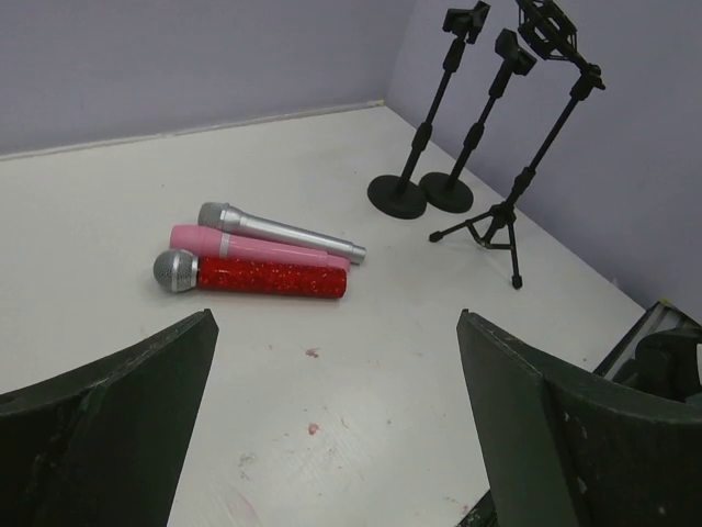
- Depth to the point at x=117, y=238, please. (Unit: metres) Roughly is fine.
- 0.55 m.
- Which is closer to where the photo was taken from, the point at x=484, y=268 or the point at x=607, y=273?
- The point at x=484, y=268.
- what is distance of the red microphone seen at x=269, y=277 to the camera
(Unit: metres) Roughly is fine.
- 0.53 m.
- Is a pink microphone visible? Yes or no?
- Yes.
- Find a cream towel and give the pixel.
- Cream towel not found.
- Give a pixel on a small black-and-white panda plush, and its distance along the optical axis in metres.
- Not in frame.
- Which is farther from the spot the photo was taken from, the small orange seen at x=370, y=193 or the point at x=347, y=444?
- Not in view.
